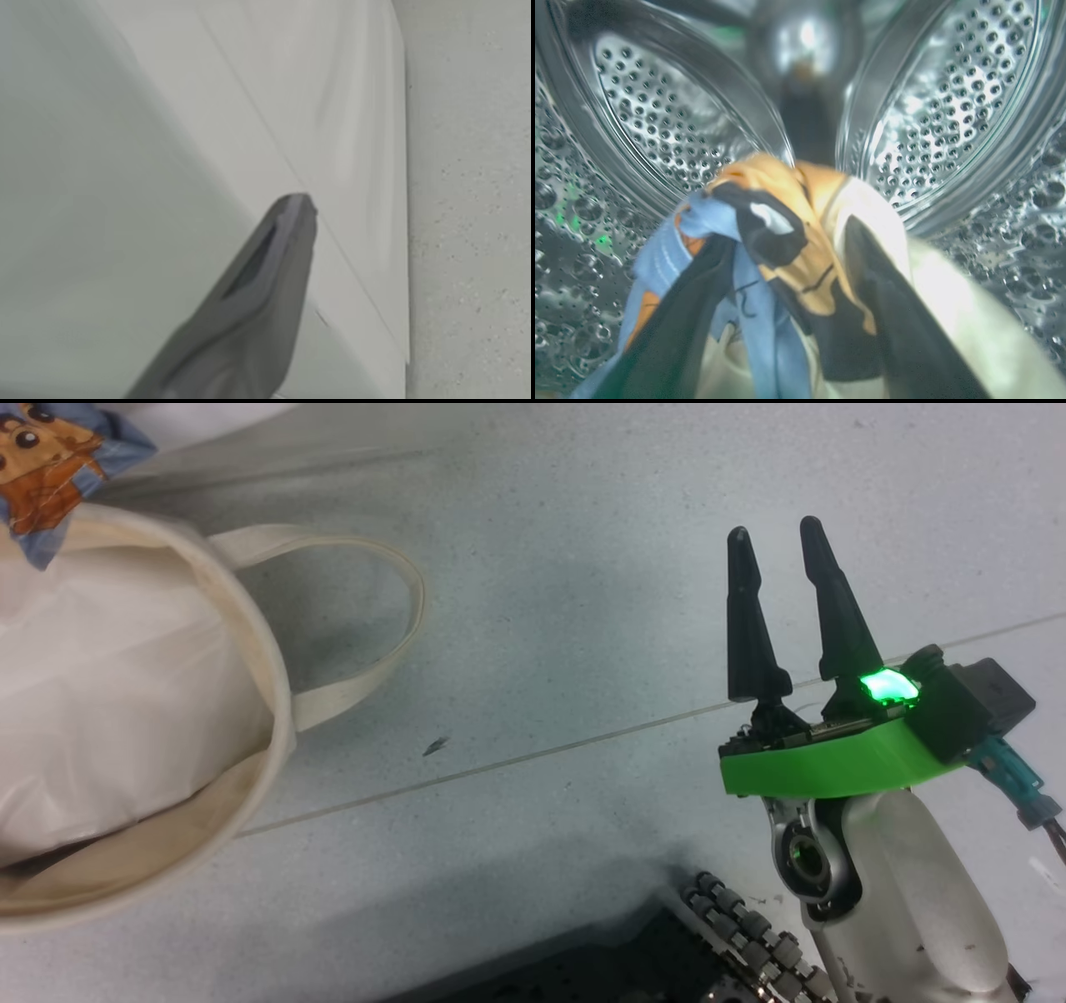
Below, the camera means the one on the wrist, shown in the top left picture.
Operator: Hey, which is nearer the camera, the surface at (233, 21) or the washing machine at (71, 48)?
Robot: That would be the washing machine at (71, 48).
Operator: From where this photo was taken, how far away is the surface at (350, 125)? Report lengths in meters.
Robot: Looks like 0.428 meters.
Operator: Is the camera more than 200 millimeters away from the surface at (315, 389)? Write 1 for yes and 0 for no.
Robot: 1
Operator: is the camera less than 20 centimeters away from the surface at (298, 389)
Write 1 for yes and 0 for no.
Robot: 0
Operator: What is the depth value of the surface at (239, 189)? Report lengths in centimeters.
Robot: Roughly 26.2 centimeters from the viewpoint.
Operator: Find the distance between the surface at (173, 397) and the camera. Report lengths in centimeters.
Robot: It's 7.7 centimeters away.
